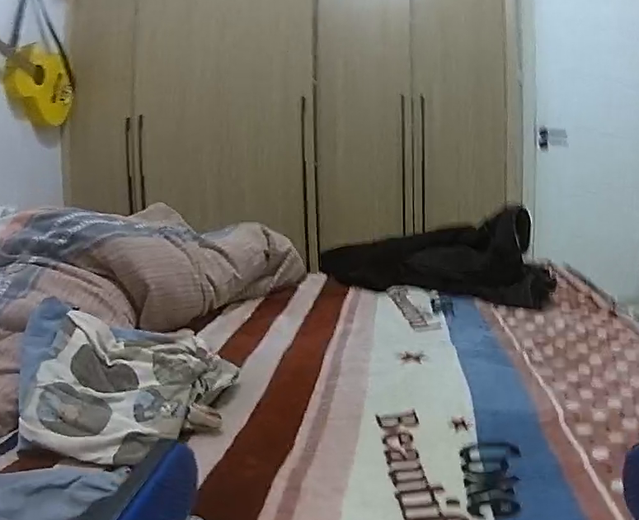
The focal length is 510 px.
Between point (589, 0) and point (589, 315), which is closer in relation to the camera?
point (589, 315)

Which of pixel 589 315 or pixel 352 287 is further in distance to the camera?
pixel 352 287

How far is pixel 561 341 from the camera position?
78.4 centimetres

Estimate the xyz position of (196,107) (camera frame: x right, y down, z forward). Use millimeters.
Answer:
(-569, -681, 2170)

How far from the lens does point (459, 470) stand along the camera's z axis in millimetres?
467

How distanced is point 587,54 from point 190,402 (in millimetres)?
2819

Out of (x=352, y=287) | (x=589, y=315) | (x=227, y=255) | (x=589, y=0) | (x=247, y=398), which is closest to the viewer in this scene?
(x=247, y=398)

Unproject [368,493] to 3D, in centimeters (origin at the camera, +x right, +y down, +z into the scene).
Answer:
(4.2, 22.4, 45.0)

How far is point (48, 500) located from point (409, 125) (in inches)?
79.11

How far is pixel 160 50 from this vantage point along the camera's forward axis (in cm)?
214.1

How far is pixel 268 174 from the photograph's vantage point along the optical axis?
219.1cm

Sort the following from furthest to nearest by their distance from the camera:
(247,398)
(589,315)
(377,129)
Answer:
(377,129) → (589,315) → (247,398)

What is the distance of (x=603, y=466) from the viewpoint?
0.42m

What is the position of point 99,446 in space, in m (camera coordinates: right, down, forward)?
(-0.267, 0.210, 0.527)

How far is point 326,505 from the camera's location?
0.43 metres

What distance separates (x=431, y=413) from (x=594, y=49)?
2703 millimetres

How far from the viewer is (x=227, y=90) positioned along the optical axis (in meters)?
2.14

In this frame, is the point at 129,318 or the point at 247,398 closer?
the point at 247,398

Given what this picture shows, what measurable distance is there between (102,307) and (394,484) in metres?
0.63

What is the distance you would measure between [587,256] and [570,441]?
2.55m

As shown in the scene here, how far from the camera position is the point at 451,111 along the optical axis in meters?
2.06

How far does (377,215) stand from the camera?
218.1cm

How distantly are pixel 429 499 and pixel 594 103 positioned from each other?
9.062 feet
